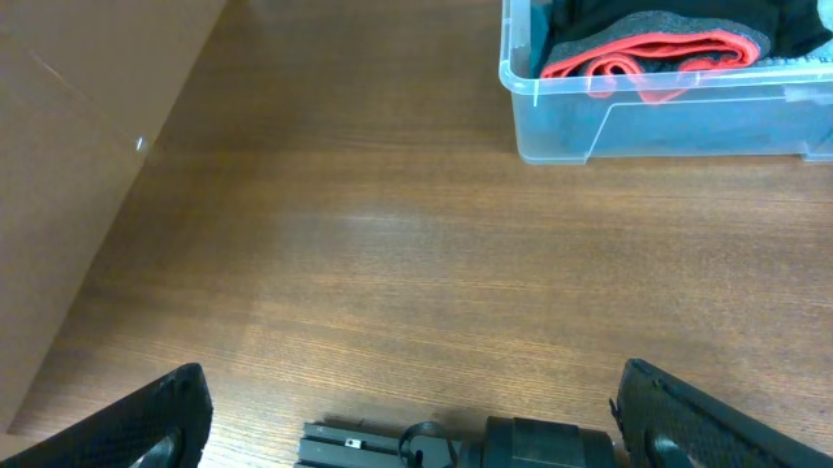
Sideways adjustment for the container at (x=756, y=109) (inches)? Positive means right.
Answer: +11.5
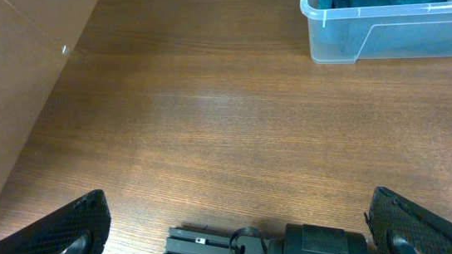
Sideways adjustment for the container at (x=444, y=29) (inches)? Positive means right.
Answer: +11.0
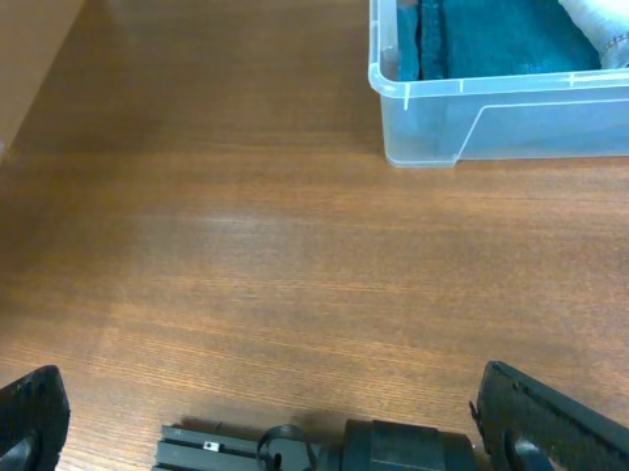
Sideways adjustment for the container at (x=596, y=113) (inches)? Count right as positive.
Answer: +11.0
